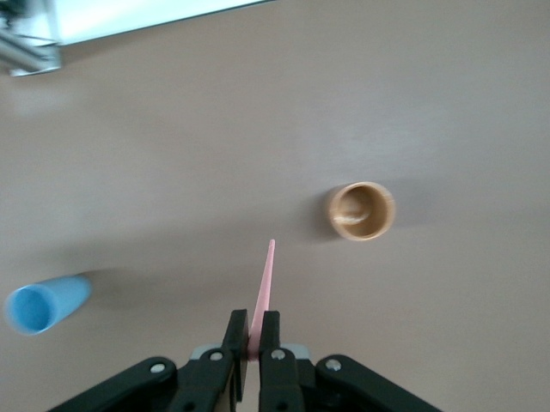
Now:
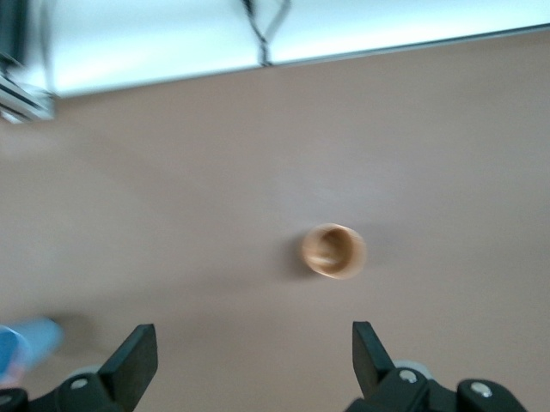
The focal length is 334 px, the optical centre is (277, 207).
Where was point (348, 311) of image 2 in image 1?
[377, 272]
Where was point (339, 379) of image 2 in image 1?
[365, 340]
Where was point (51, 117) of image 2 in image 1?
[56, 66]
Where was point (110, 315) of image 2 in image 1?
[133, 273]
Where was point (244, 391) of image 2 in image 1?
hidden
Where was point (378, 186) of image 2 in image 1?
[416, 136]
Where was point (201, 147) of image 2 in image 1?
[216, 95]
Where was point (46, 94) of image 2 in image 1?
[51, 42]
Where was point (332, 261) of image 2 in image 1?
[360, 220]
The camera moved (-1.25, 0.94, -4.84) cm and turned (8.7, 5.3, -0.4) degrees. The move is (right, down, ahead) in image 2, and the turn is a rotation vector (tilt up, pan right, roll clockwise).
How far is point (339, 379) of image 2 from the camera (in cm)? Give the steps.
In image 1: (365, 340)
Lens distortion: small
Corrected for the turn = (365, 340) rotated by (-8.7, -5.3, 0.4) degrees = (337, 400)
Shift in y = 400 − 379 = 21 px
Pixels from centre = 400 − 207 = 193 px
Depth = (focal length × move down − pixels from centre × move ahead) ÷ shift = (334 × 0.94 − 193 × (-4.84)) ÷ 21 = (313.96 − (-934.12)) ÷ 21 = 1248.08 ÷ 21 = 59.4 cm
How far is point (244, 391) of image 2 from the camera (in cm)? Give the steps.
In image 1: hidden, so can't triangulate
Depth ≈ 59.9 cm
